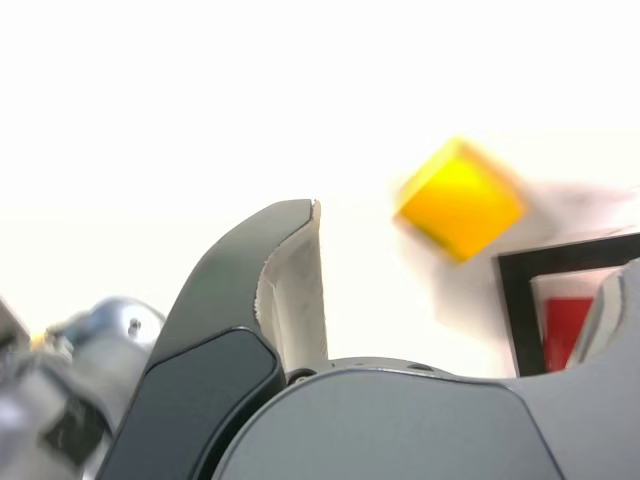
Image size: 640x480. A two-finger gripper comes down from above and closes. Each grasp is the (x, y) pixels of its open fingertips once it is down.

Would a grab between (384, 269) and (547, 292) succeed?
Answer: No

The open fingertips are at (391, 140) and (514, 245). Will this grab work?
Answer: Yes

